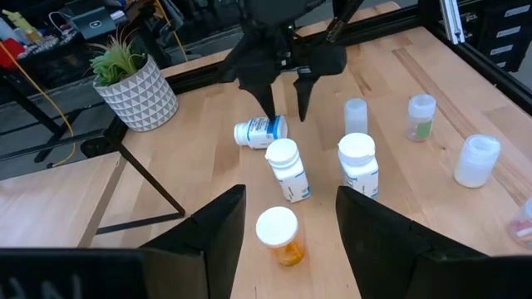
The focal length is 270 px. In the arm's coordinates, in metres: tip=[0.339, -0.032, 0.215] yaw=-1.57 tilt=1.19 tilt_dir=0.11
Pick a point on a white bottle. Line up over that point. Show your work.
White bottle: pixel (359, 164)
Spot straight below the gripper: below the image
Gap right in the image ≈ 0.056 m
Gap up in the image ≈ 0.147 m
Image right, in the arm's axes = (cos(yaw), sin(yaw)) = (cos(-1.57), sin(-1.57)) = (0.001, -1.000)
Image up, in the arm's axes = (-sin(yaw), cos(yaw)) = (1.000, 0.001)
Move = gap right × image right + gap up × image up = 0.056 × (0.001, -1.000) + 0.147 × (1.000, 0.001) = (0.147, -0.056) m
Goal = tip + move = (0.339, -0.032) + (0.147, -0.056) = (0.486, -0.088) m
Length of the move = √(0.147² + (-0.056)²) = 0.157 m
Already lined up (within 0.02 m)? 0.157 ≥ 0.02, so no
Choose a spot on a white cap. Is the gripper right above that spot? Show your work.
White cap: pixel (276, 227)
Spot straight below the gripper: below the image
Gap right in the image ≈ -0.044 m
Gap up in the image ≈ 0.088 m
Image right, in the arm's axes = (cos(yaw), sin(yaw)) = (cos(-1.57), sin(-1.57)) = (0.001, -1.000)
Image up, in the arm's axes = (-sin(yaw), cos(yaw)) = (1.000, 0.001)
Move = gap right × image right + gap up × image up = -0.044 × (0.001, -1.000) + 0.088 × (1.000, 0.001) = (0.088, 0.044) m
Goal = tip + move = (0.339, -0.032) + (0.088, 0.044) = (0.427, 0.012) m
Length of the move = √(0.088² + 0.044²) = 0.098 m
Lined up (within 0.02 m)? 0.098 ≥ 0.02, so no
